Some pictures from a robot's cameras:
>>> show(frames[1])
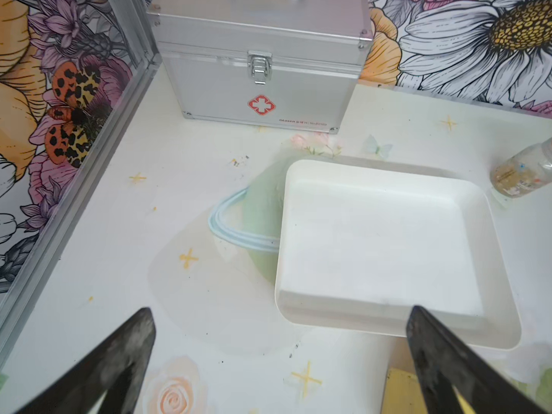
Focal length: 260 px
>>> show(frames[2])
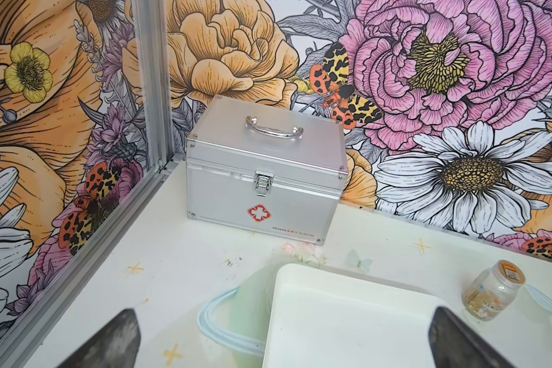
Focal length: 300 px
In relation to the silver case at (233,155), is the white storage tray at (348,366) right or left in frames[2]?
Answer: right
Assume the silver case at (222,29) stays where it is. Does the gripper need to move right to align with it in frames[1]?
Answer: No.
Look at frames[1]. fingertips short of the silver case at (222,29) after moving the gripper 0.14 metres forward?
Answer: Yes.
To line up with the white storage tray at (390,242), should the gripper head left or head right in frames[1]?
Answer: right
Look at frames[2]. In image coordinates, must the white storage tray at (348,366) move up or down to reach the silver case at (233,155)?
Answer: up
